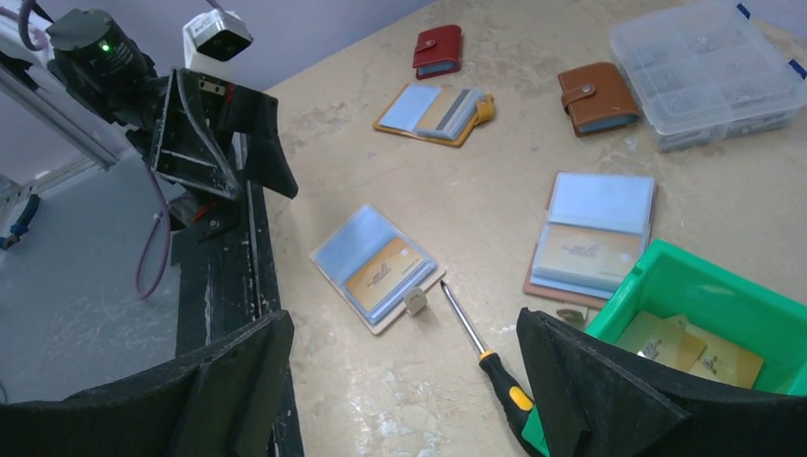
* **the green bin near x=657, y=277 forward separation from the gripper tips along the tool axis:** 119 millimetres.
